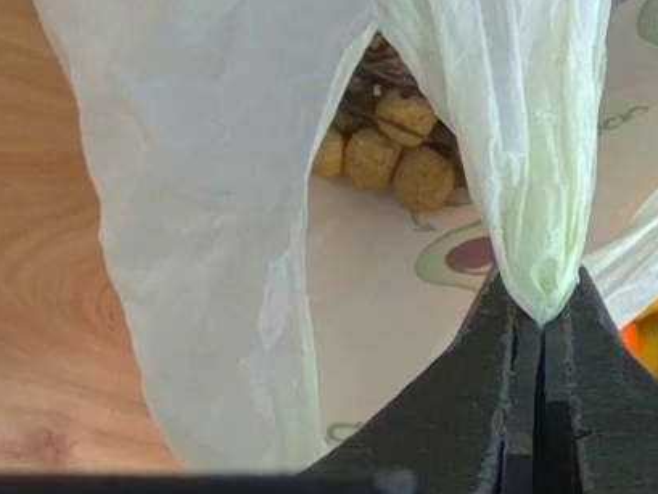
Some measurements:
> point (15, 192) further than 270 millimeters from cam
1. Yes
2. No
1.
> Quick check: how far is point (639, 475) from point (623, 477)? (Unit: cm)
0.2 centimeters
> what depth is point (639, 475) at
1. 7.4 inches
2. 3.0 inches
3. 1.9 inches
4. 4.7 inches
2.
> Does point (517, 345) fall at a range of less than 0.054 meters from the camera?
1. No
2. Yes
1.
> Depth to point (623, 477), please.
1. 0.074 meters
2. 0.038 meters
1.
